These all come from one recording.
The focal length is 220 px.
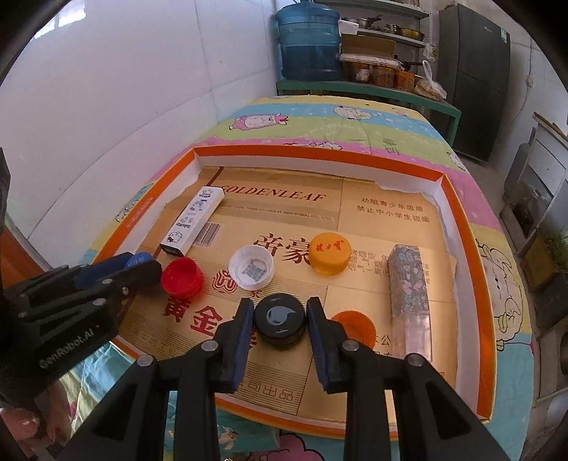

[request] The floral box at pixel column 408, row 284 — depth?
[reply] Approximately 12cm.
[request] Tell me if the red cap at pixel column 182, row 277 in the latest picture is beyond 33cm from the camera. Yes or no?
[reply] No.
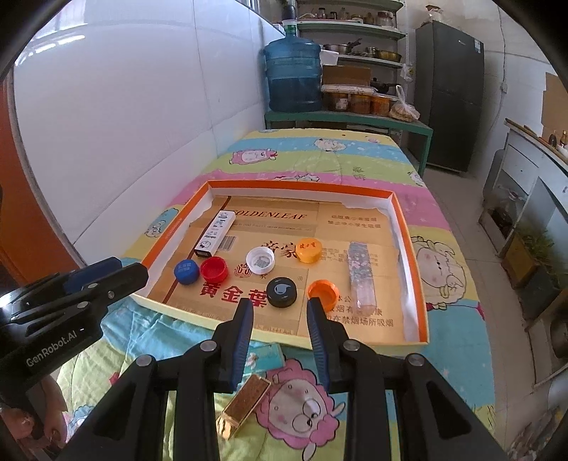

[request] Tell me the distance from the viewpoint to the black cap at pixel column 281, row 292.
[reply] Looks like 21cm.
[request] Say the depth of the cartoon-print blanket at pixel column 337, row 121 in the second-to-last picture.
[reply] Roughly 36cm from the viewpoint.
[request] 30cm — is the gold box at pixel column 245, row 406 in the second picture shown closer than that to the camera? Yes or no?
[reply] Yes.
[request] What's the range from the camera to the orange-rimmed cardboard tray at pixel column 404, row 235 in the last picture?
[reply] That's 23cm.
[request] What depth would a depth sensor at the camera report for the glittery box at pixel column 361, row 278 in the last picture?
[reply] 20cm.
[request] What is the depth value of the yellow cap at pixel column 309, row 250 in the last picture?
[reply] It's about 24cm away.
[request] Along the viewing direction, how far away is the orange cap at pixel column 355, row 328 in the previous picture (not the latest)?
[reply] 12cm from the camera.
